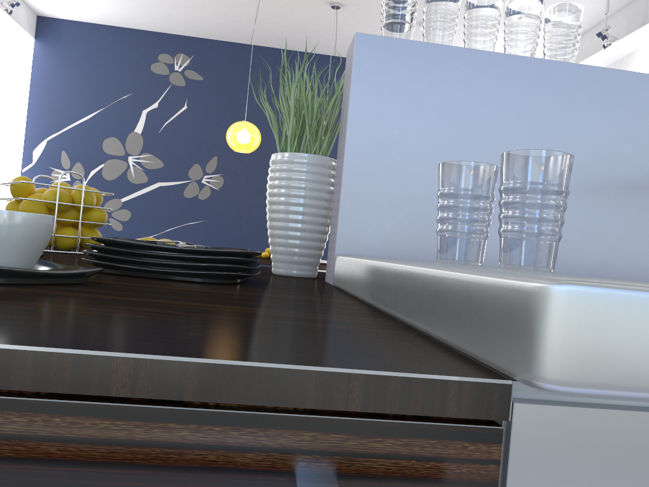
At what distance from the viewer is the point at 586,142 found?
3.41 feet

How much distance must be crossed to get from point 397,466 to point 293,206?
858 millimetres

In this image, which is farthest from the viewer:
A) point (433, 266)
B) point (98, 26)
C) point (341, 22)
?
point (98, 26)

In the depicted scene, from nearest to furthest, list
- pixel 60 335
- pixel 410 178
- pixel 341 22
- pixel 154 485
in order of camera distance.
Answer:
pixel 154 485
pixel 60 335
pixel 410 178
pixel 341 22

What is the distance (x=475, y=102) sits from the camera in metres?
1.01

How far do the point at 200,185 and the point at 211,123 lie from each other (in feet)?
2.67

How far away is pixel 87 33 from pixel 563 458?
26.1ft

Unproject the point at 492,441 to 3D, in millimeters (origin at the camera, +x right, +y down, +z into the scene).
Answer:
(84, 100, 282)

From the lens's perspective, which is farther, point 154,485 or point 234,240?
point 234,240

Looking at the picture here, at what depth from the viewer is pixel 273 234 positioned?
1.14 meters

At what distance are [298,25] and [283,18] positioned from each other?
0.74 feet

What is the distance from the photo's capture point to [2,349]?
0.83 feet

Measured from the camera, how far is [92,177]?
7066 mm

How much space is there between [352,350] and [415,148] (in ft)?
2.38

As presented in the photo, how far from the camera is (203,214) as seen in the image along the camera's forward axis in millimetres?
7224

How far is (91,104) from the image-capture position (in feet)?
23.2

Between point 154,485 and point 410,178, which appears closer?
point 154,485

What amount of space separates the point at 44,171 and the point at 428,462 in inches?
302

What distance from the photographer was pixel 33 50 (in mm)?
6990

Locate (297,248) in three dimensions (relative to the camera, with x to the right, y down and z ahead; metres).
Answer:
(-0.05, 0.01, 1.12)

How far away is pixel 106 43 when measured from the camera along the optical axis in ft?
23.3

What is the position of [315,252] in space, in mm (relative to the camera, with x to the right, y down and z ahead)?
(-19, 19, 1138)

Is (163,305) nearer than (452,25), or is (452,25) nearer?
(163,305)
